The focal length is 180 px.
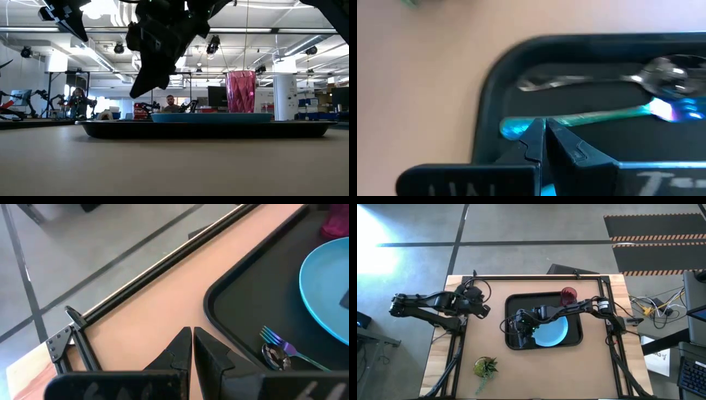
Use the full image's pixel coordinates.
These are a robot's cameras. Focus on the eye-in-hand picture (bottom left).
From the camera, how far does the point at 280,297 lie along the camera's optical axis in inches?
13.80

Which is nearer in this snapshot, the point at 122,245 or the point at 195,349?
the point at 195,349

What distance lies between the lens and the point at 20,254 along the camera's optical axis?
7.143 feet

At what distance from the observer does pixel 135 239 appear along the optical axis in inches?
73.04

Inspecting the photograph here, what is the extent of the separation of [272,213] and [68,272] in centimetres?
196.4

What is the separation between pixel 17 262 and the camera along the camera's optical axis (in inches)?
83.18

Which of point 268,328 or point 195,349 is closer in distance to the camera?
point 195,349

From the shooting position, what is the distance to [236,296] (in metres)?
0.364

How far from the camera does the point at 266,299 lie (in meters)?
0.352

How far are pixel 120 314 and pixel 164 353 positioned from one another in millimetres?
350

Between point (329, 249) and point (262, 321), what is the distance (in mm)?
220

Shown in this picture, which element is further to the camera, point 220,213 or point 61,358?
point 220,213

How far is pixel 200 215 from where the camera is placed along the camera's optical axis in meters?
1.825

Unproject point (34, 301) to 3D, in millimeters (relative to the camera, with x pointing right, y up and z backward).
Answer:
(-1411, 20, -1741)

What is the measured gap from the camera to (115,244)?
188.6 cm

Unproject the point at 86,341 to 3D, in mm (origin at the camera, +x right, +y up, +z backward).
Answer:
(-189, -80, -370)

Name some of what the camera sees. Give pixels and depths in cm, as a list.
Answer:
- spoon bowl (275, 357): 28.8 cm
- fork tines (271, 336): 31.1 cm

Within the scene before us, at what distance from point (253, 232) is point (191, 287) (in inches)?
8.81
